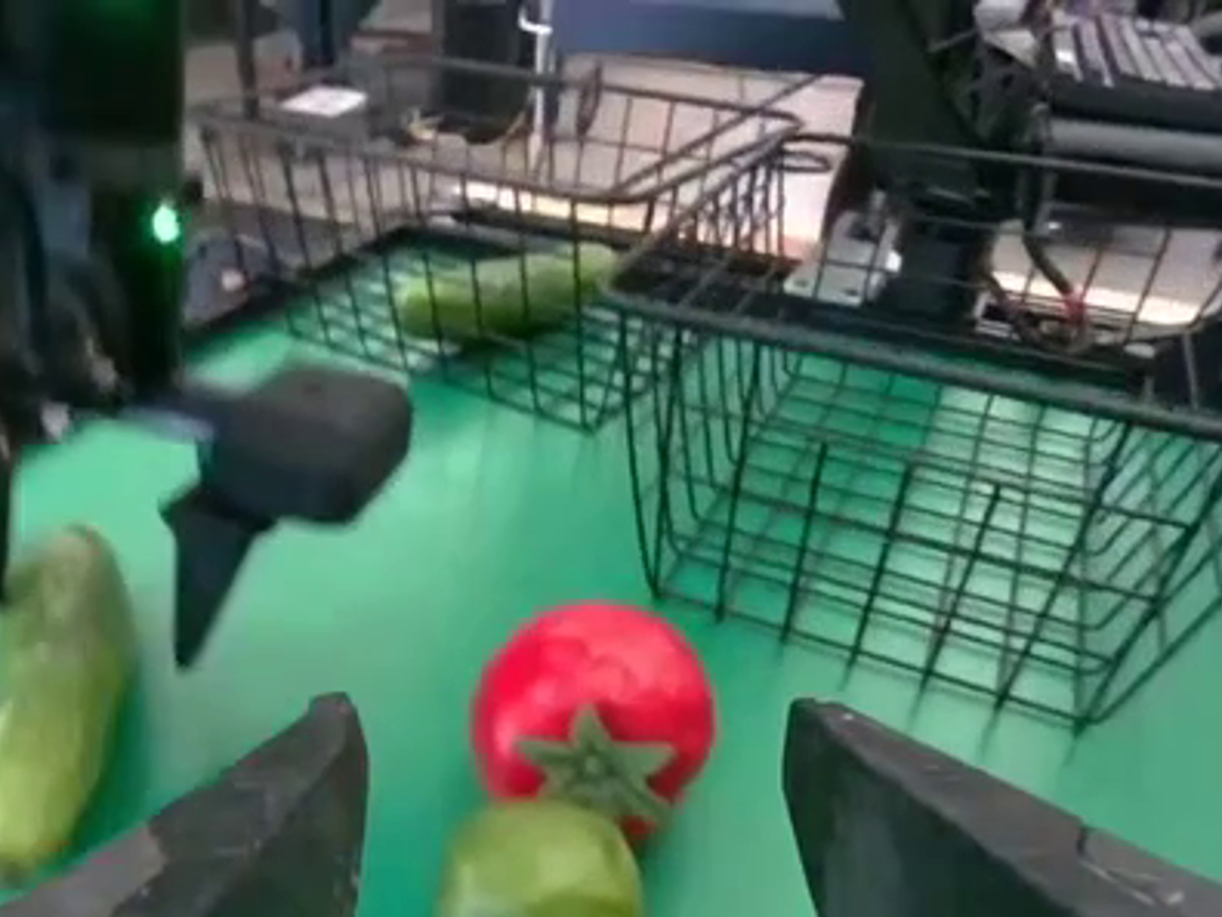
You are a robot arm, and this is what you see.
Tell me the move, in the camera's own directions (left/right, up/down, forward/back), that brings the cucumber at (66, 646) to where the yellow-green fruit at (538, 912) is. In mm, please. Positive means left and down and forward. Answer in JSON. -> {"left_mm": -138, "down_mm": 58, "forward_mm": -61}
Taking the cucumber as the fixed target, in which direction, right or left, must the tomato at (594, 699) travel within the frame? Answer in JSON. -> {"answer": "left"}
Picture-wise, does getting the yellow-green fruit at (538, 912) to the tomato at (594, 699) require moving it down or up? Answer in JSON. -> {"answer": "up"}
